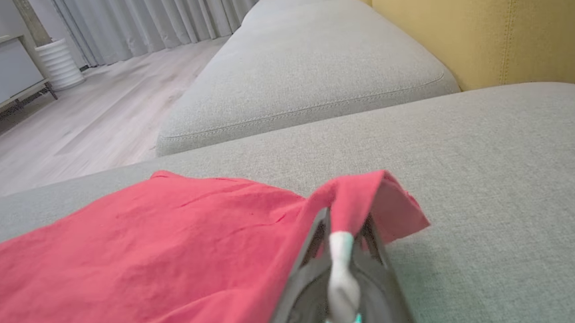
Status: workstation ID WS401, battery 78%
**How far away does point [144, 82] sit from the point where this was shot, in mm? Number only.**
2582

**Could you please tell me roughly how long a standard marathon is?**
About 42.2 kilometres

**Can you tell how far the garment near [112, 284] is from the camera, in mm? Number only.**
162

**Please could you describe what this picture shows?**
A gripper is pinching a piece of pinkish-red cloth lying on a grey sofa, with a wooden-looking floor and grey curtains in the background.

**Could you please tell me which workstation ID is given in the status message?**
The workstation ID is WS401.

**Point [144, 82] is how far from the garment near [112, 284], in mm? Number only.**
2664

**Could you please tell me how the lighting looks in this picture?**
Bright and fairly even

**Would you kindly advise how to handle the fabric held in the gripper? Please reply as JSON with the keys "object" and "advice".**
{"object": "red fabric", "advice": "Keep a gentle but firm grip and lift it slowly so it does not slip or snag."}

